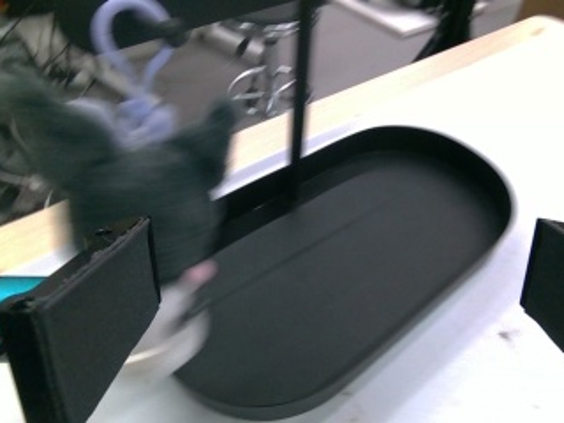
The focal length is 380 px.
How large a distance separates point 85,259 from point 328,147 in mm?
285

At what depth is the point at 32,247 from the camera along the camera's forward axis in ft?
1.070

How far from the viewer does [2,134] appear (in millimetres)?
1189

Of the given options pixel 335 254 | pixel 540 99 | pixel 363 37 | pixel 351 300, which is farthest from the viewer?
pixel 363 37

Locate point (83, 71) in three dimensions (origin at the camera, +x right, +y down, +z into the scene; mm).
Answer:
(-860, -610, 1699)

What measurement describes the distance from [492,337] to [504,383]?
2.9 centimetres

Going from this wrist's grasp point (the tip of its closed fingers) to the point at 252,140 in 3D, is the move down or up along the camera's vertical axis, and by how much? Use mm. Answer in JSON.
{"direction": "up", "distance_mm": 85}

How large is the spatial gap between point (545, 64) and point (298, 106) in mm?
436

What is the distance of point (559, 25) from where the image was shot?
2.038 ft

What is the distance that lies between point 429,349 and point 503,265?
3.84 inches

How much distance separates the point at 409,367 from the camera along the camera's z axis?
23.5 cm

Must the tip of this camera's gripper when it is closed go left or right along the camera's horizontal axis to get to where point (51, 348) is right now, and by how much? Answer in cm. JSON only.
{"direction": "left", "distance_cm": 4.7}

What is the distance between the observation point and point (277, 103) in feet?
4.742

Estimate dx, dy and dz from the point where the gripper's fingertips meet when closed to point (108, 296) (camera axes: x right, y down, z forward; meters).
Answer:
(-0.047, 0.008, -0.042)

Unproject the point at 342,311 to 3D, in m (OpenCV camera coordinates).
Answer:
(0.042, 0.068, 0.260)

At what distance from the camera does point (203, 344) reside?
0.812 feet

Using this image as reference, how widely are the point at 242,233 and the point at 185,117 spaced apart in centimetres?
135.0

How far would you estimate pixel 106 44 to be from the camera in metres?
0.151

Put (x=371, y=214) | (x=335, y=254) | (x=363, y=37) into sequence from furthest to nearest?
(x=363, y=37)
(x=371, y=214)
(x=335, y=254)

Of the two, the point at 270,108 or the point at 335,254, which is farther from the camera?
the point at 270,108

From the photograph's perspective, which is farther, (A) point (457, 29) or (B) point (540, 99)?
(A) point (457, 29)

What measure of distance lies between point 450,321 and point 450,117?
250 mm

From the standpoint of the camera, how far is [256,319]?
10.17 inches

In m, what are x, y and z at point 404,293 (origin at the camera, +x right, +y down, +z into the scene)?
(0.087, 0.058, 0.268)

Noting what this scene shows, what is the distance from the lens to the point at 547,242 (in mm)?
86

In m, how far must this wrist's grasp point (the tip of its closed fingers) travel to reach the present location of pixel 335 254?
0.183
